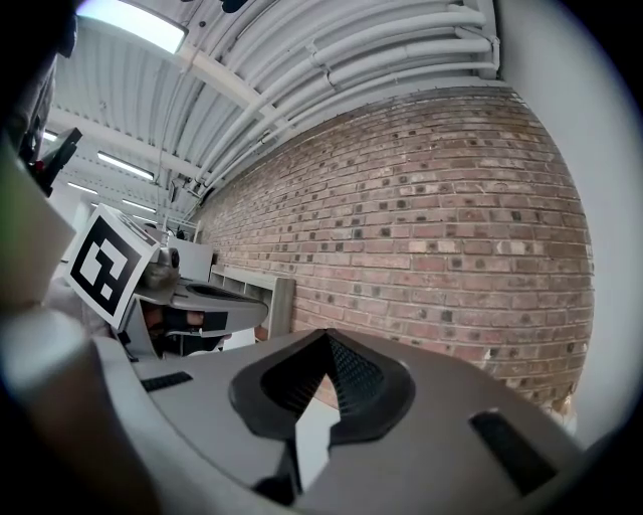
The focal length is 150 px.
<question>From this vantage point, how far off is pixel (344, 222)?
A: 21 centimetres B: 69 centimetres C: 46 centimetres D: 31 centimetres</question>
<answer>B</answer>
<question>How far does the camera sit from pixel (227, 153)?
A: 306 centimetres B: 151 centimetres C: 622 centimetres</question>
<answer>B</answer>
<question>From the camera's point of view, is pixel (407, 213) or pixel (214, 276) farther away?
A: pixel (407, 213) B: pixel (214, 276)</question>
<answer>B</answer>
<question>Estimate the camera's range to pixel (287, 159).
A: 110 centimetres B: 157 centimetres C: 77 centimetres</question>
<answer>A</answer>
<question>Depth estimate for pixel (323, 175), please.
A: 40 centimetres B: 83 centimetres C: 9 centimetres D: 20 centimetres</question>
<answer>B</answer>
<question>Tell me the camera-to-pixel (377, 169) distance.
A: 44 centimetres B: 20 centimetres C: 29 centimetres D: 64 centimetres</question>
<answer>D</answer>
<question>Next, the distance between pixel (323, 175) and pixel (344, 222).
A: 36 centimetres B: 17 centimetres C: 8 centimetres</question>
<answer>A</answer>
